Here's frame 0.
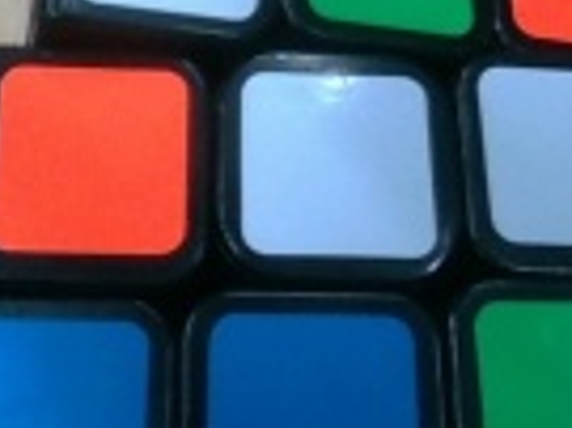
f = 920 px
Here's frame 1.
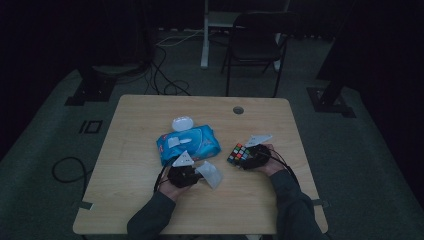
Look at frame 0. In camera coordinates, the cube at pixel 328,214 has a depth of 66mm.
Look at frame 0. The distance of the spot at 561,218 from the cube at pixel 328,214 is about 18mm.
